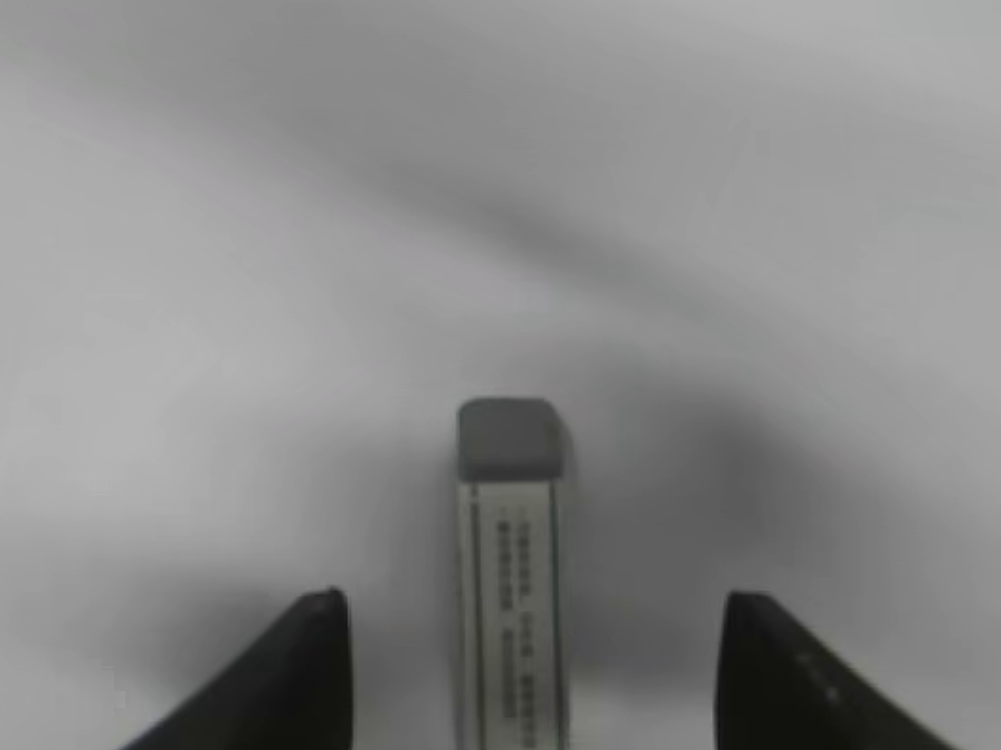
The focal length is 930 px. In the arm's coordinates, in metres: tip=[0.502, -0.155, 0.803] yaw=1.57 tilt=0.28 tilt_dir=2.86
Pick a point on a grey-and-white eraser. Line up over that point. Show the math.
Grey-and-white eraser: at (509, 439)
Going straight down, the gripper lands at: (520, 631)
Offset right in the picture ~ -0.001 m
Offset up in the picture ~ 0.028 m
Picture right, in the arm's axes = (cos(yaw), sin(yaw)) = (cos(1.57), sin(1.57)) = (0.001, 1.000)
Picture up, in the arm's axes = (-sin(yaw), cos(yaw)) = (-1.000, 0.001)
Move = offset right * picture right + offset up * picture up = -0.001 * (0.001, 1.000) + 0.028 * (-1.000, 0.001) = (-0.028, -0.001) m
Target = tip + move = (0.502, -0.155) + (-0.028, -0.001) = (0.474, -0.156) m
Length of the move = sqrt((-0.028)**2 + (-0.001)**2) = 0.028 m
Lined up before the move (within 0.02 m)? 0.028 >= 0.02, so no
